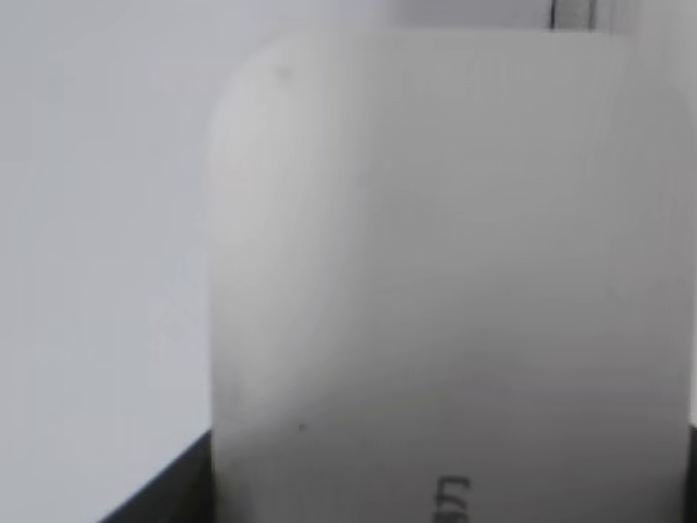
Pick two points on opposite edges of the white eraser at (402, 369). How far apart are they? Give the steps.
True size ≈ 5.8 cm
Opposite edges: (212, 369), (689, 369)
Apparent size = 689 − 212 = 477 px
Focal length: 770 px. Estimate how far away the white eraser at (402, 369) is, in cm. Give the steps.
Depth = focal length × true size / apparent size = 770 × 5.8 / 477 = 9.4 cm
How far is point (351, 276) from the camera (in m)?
0.09
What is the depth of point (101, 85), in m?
0.24
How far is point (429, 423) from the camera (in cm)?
9.1
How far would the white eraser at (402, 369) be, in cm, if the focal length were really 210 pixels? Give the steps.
Depth = focal length × true size / apparent size = 210 × 5.8 / 477 = 2.6 cm
